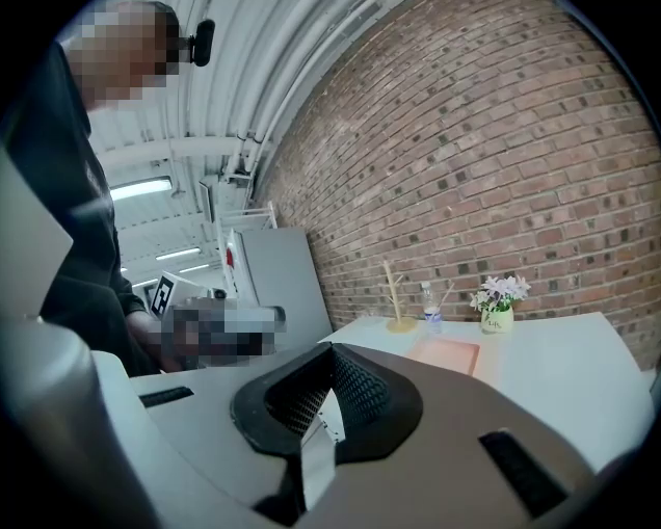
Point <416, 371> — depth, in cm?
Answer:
6.6 centimeters
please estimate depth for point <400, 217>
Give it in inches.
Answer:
27.7 inches
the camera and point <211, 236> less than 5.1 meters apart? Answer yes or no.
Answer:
yes
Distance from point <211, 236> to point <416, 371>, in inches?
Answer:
183.3 inches
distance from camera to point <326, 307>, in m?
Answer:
1.375 meters
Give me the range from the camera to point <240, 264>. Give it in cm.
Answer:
91.7 centimeters
